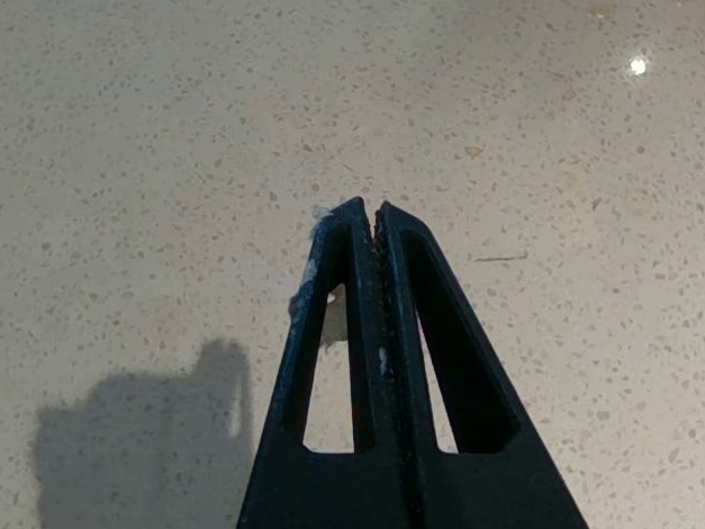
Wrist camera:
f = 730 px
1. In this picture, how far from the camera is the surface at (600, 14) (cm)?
41.7
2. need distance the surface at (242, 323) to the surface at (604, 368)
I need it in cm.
16.8
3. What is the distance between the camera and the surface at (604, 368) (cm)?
34.3
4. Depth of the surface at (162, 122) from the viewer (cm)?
37.7
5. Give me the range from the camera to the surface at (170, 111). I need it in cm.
37.9
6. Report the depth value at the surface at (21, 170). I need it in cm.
36.2
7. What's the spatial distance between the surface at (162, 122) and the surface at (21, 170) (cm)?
7.6
